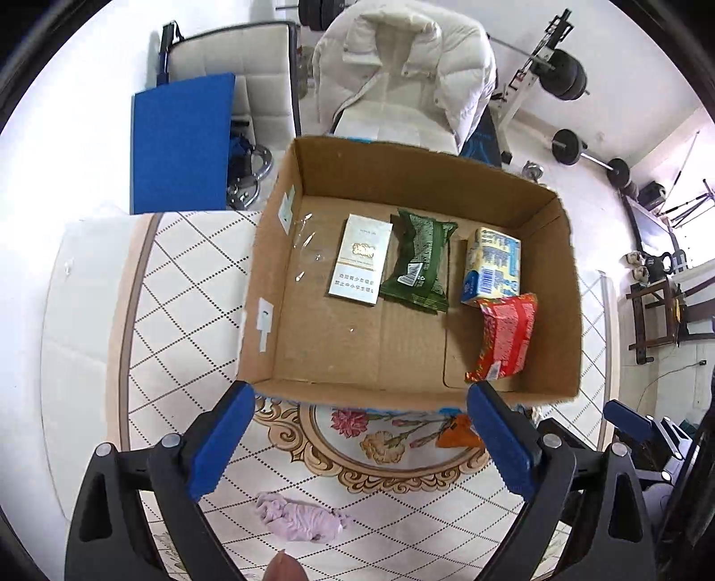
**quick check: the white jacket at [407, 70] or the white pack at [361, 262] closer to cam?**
The white pack is the nearer one.

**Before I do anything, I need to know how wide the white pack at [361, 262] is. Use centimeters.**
I'd say 5.3 centimeters.

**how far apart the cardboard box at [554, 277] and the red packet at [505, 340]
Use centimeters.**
Approximately 10.7 centimeters.

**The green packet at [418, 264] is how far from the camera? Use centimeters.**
It's roughly 29.3 centimeters from the lens.

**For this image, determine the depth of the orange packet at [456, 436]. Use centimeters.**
Roughly 29.2 centimeters from the viewpoint.

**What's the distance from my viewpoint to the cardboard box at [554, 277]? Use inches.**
It's 10.7 inches away.

